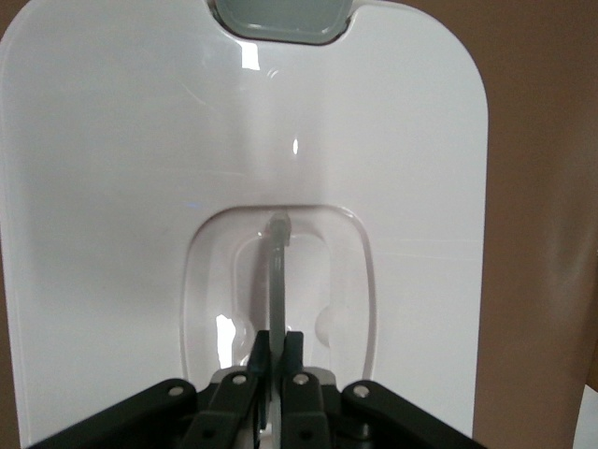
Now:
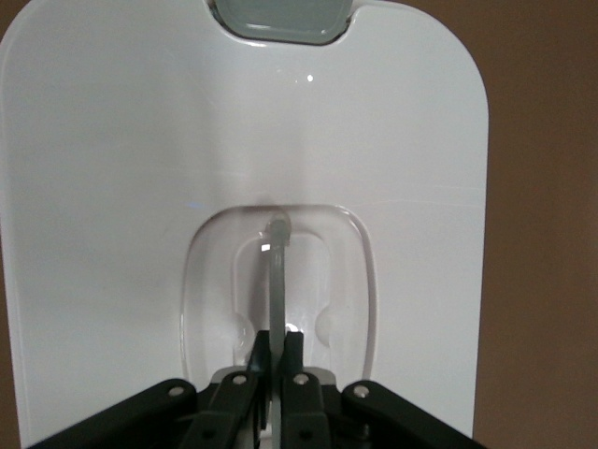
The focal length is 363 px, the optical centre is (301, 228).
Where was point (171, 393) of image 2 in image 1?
on the gripper
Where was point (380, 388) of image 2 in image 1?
on the gripper
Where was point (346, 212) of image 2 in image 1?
moved
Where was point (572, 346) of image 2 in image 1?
[512, 342]
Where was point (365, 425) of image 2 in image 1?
on the gripper
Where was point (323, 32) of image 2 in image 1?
moved
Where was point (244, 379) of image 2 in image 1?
on the gripper
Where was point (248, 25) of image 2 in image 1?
moved
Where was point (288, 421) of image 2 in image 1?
on the gripper
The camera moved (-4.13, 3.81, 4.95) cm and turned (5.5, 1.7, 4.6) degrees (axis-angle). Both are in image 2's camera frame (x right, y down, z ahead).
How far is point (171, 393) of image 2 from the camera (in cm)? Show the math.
Match in image 1: it moves with the camera, so can't triangulate
Depth by eye ≈ 10.9 cm
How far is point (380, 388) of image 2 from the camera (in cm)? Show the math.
Match in image 1: it moves with the camera, so can't triangulate
Depth by eye ≈ 11.2 cm
